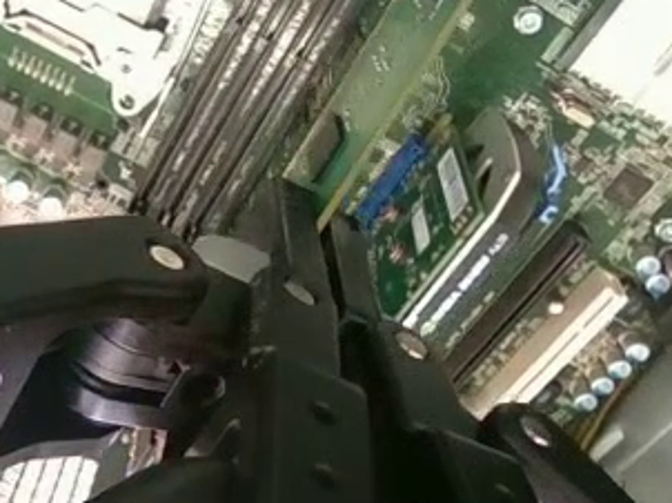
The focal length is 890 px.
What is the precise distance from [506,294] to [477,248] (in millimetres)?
93

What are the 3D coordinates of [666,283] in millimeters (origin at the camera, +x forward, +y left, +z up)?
(305, -109, -11)

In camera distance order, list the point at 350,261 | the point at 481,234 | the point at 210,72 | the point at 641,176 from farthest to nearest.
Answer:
the point at 641,176 → the point at 210,72 → the point at 481,234 → the point at 350,261

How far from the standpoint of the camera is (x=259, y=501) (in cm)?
7.8

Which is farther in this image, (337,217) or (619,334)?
(619,334)

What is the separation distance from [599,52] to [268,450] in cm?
20.7

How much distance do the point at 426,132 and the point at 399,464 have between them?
18.3cm

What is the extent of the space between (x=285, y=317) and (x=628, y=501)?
5.1cm

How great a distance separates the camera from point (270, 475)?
81 mm

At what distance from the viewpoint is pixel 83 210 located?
0.300 m

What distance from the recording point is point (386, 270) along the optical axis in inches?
10.12

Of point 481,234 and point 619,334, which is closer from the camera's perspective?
point 481,234

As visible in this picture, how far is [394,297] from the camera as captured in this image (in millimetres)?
241

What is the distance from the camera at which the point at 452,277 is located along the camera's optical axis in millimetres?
231

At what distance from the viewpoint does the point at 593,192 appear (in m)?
0.297

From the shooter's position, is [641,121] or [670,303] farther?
[670,303]

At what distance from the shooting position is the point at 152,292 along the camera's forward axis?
109mm

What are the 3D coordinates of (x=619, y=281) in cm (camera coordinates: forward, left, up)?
(30.8, -9.5, -1.0)

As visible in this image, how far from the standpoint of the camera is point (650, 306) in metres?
0.313

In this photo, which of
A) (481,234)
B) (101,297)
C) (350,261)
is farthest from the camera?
(481,234)

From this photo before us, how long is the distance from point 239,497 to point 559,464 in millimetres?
54

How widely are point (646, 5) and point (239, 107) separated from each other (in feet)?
0.394

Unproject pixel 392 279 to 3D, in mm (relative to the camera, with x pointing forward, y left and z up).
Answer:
(249, -15, -8)
